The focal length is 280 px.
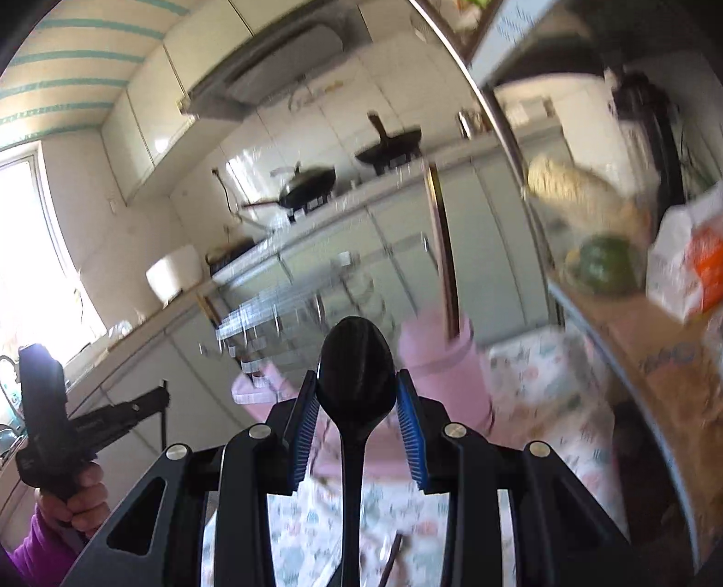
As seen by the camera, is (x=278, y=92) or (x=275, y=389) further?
(x=278, y=92)

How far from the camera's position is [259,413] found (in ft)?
0.96

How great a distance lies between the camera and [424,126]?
124.5 cm

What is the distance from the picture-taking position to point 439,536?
184 millimetres

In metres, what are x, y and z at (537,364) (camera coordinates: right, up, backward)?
(0.221, -0.086, -0.299)

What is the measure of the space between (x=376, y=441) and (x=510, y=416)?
0.526ft

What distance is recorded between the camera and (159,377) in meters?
0.77

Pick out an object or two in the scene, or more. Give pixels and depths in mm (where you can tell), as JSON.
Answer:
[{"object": "pink-based wire dish rack", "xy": [269, 345]}, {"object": "black spoon", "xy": [354, 377], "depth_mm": 114}, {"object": "cloth", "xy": [422, 551]}, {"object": "pink cup", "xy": [446, 363], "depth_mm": 191}]

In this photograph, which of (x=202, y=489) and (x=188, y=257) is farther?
(x=188, y=257)

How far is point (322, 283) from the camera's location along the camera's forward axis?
20.2cm

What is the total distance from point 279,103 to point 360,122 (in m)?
0.49

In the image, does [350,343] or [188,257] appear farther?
[188,257]

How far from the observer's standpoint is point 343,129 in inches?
52.16

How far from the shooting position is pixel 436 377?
0.653ft

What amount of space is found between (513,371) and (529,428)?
0.09 meters

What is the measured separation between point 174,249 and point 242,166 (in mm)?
724

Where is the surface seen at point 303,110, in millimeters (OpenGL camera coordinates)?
(-314, 1007, -1306)

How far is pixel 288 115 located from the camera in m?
1.33
